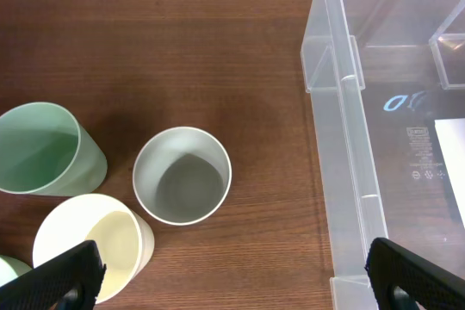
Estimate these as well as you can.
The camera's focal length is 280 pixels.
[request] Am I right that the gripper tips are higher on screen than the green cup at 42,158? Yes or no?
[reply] no
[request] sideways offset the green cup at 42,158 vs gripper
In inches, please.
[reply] 7.7 inches to the left
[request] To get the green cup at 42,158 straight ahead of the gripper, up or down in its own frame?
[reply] down
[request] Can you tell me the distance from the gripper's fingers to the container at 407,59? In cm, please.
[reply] 36.8 centimetres
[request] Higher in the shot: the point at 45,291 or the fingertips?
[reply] the fingertips
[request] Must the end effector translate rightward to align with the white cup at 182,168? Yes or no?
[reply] no
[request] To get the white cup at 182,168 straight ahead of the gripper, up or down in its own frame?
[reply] down
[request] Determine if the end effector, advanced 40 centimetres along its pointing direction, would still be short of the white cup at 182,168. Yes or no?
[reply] no
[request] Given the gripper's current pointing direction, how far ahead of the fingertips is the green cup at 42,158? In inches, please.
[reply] 7.0 inches
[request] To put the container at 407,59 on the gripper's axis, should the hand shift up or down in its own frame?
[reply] up
